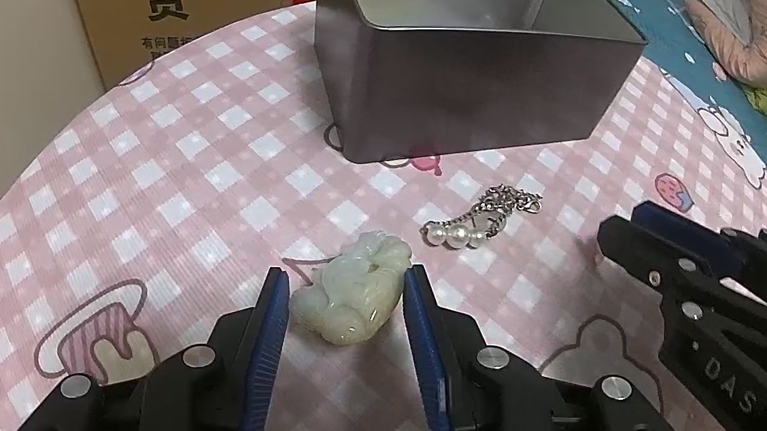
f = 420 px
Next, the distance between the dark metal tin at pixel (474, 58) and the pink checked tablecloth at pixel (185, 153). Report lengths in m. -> 0.127 meters
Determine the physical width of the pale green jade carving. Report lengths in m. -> 0.025 meters
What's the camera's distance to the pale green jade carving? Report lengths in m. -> 0.121 meters
